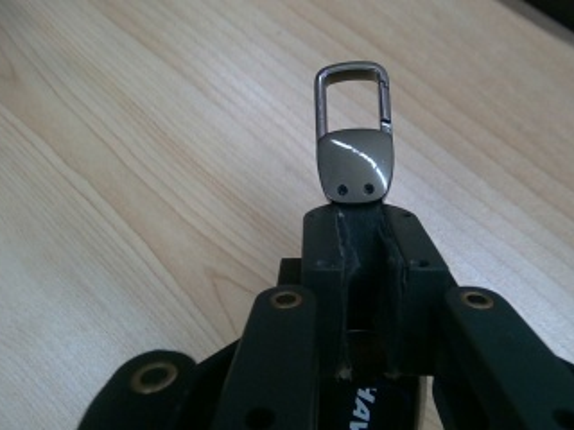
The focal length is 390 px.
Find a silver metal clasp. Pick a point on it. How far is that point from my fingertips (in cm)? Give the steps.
Where the fingertips would meet: at (354, 237), depth ≈ 11.2 cm
Silver metal clasp: at (354, 149), depth ≈ 8.3 cm
Forward = object depth − fingertip depth = 8.3 − 11.2 = -2.9 cm
Right of the fingertips ≈ -0.2 cm
Down from the fingertips ≈ -2.0 cm
Total distance = √(forward² + right² + down²) = √((-2.9)² + (-0.2)² + (-2.0)²) = 3.5 cm
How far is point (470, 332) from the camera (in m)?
0.061
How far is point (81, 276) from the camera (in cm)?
16.4
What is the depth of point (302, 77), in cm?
18.7
